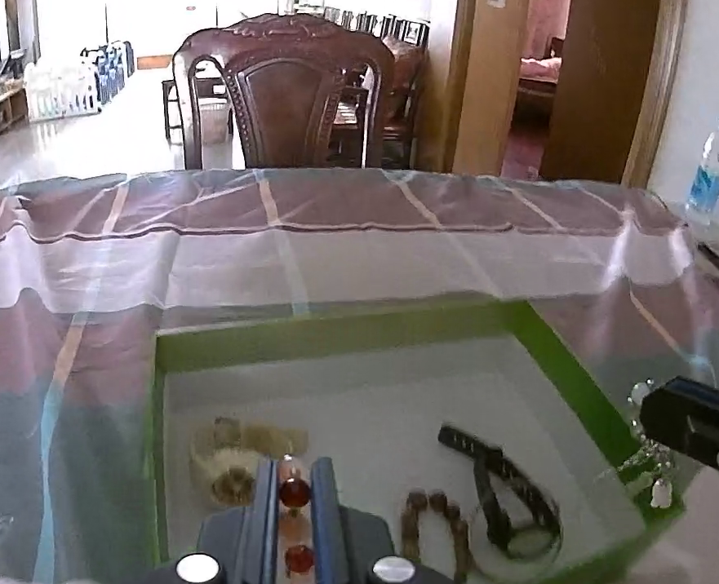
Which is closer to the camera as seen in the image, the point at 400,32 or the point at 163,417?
the point at 163,417

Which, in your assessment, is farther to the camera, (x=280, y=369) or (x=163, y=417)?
(x=280, y=369)

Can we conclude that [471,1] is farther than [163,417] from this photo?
Yes

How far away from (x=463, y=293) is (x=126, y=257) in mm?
365

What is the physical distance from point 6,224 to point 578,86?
3.401 meters

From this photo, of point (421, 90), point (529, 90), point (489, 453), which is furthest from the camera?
point (529, 90)

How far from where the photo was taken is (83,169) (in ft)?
9.145

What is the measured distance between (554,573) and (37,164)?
3654 mm

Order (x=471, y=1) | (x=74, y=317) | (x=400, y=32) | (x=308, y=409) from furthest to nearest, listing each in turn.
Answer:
(x=400, y=32) > (x=471, y=1) > (x=74, y=317) > (x=308, y=409)

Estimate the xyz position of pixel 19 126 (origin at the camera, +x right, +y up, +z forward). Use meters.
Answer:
(-3.029, 1.628, 3.673)

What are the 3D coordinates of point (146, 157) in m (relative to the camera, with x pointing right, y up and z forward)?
(-1.349, 0.903, 2.977)

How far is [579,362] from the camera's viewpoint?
32.6 centimetres

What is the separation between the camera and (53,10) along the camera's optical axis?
4125mm

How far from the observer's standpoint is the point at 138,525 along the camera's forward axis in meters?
0.258

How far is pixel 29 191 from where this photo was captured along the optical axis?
2.110ft

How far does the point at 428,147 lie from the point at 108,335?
2364mm

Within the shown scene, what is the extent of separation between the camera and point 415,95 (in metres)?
2.579

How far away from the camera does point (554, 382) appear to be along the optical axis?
35.4 cm

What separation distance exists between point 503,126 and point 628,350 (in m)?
2.106

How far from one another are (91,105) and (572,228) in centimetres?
457.9

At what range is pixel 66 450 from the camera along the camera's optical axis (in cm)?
27.3

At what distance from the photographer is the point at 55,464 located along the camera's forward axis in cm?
26.1

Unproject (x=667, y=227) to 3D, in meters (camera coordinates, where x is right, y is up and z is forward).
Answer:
(0.565, 0.131, 0.790)
